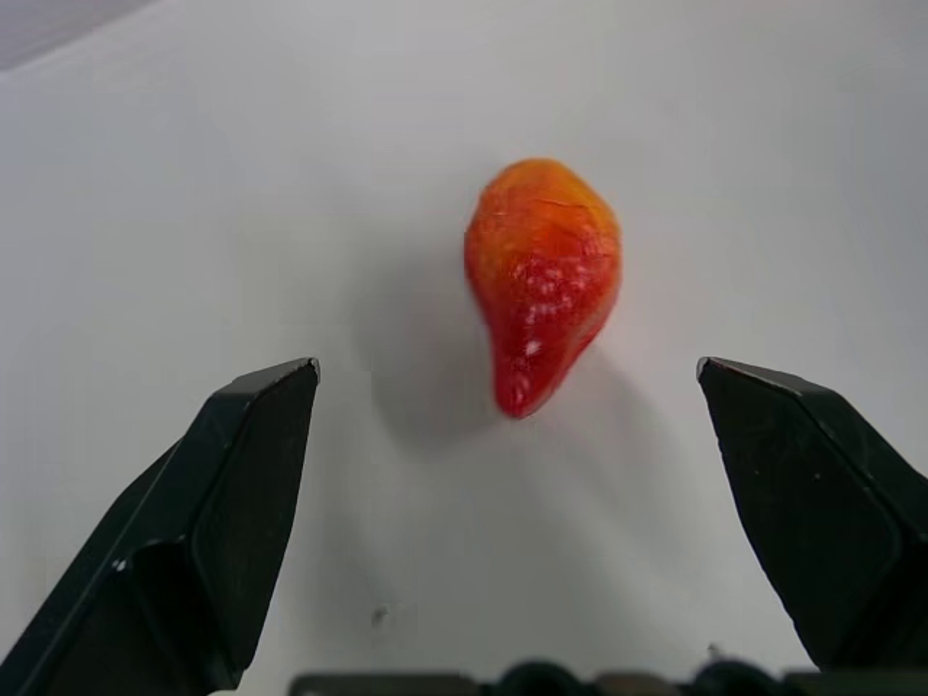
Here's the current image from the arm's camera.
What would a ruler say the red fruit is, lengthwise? 61 mm
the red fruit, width 40 mm
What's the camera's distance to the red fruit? 145 mm
